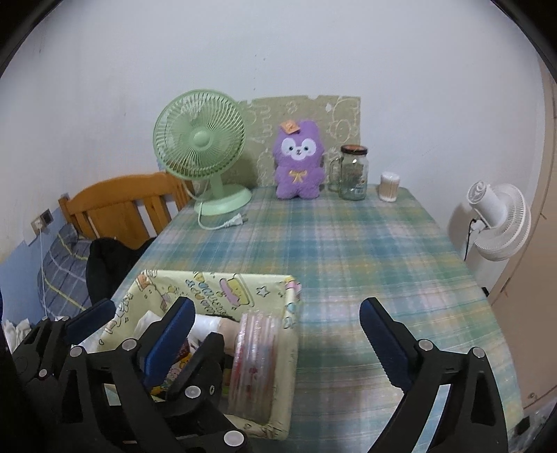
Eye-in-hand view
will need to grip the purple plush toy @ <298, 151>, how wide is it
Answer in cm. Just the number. 12.3
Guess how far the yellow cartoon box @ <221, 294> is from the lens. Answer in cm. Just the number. 23.4
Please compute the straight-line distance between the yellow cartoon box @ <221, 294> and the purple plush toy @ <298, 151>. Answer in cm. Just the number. 42.8
